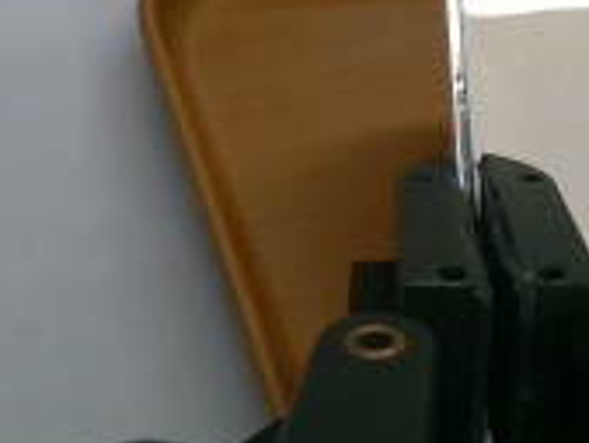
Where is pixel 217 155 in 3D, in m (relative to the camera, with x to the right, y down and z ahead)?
(-0.014, -0.013, 0.146)

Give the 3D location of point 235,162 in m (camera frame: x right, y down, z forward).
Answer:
(-0.011, -0.011, 0.146)

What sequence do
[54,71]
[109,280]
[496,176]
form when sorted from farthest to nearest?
[54,71] > [109,280] > [496,176]

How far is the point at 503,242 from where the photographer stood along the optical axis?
0.284 ft

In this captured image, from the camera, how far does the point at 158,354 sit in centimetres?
12.6

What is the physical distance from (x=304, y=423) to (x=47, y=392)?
0.07 metres

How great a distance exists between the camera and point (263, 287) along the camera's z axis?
132 mm

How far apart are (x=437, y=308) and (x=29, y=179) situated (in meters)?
0.09

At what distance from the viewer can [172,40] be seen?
156 millimetres

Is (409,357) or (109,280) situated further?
(109,280)

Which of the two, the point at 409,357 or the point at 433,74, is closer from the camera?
the point at 409,357

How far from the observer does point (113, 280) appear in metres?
0.13

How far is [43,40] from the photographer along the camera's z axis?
0.513ft

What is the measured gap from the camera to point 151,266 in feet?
0.44

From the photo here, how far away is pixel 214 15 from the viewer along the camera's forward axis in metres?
0.17

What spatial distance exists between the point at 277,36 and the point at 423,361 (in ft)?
0.37

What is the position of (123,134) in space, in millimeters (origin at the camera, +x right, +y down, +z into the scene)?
(-32, -17, 148)

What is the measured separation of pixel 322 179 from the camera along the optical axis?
147 millimetres

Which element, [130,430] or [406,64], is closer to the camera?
[130,430]

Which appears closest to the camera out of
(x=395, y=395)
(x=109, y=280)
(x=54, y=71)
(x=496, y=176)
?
(x=395, y=395)

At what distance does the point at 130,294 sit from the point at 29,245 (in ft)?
0.06

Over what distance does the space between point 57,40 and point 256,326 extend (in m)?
0.08

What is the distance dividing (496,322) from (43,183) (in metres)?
0.09
